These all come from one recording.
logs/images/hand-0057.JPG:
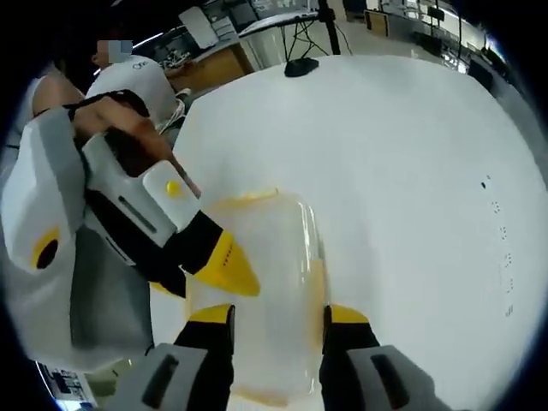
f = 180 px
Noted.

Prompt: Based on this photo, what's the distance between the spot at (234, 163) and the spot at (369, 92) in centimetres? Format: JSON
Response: {"answer_cm": 30.3}

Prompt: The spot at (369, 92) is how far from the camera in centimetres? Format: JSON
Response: {"answer_cm": 25.6}

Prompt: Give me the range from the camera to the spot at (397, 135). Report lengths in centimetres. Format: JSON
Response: {"answer_cm": 20.8}

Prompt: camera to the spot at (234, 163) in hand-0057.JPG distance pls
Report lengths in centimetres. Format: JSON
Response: {"answer_cm": 27.9}

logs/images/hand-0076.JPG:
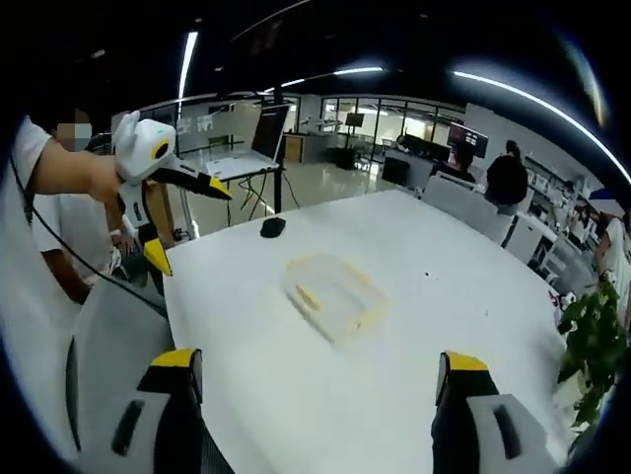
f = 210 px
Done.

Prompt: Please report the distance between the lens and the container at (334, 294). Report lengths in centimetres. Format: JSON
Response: {"answer_cm": 43.1}

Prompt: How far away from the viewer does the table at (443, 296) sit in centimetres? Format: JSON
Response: {"answer_cm": 43.9}

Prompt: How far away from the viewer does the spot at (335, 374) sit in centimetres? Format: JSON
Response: {"answer_cm": 28.6}

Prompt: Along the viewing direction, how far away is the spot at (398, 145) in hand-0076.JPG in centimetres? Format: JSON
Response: {"answer_cm": 394.9}

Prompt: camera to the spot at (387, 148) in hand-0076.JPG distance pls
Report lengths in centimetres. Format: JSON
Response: {"answer_cm": 407.5}

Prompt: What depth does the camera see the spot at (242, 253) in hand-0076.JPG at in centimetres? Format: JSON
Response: {"answer_cm": 52.3}

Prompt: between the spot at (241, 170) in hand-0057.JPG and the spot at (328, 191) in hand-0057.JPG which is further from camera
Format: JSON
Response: {"answer": "spot at (241, 170) in hand-0057.JPG"}

